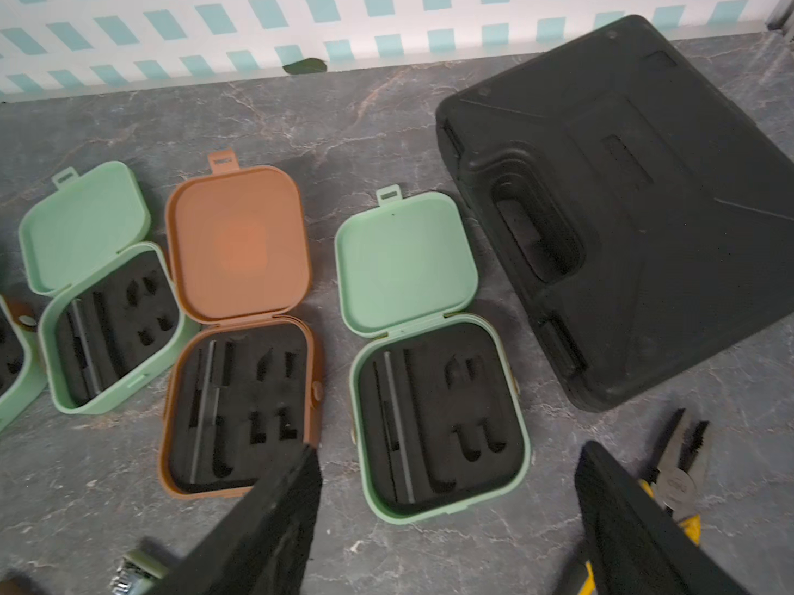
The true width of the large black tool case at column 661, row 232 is 19.0 centimetres.
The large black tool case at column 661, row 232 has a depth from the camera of 22.3 centimetres.
